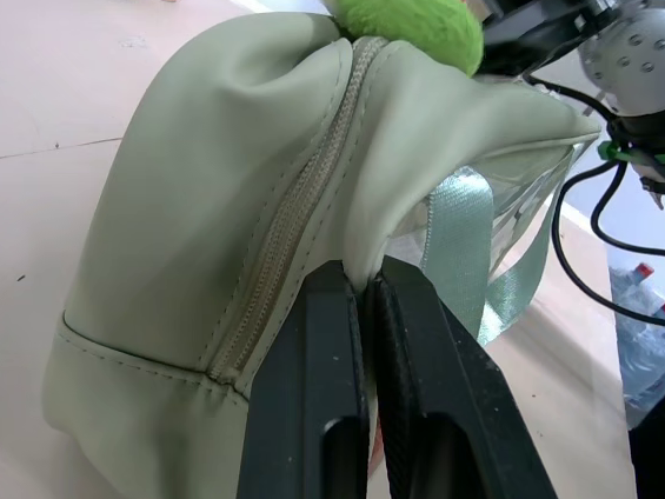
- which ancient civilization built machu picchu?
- the inca built it in the 15th century.
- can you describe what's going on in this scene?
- a pale green bag with a zip and shiny straps is being held by a dark gripper over a light surface. something bright green and fuzzy is at the top, with some robot-looking hardware and black cables on the right. there are also what look like clear plastic bottles off to the right side.
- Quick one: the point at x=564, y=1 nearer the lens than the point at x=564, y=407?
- Yes.
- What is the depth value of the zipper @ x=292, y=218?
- 4 inches.
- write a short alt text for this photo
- a black gripper pinches a pale green bag on a light-coloured surface.
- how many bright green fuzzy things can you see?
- just one
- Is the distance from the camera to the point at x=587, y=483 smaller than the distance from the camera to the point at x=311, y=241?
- No.
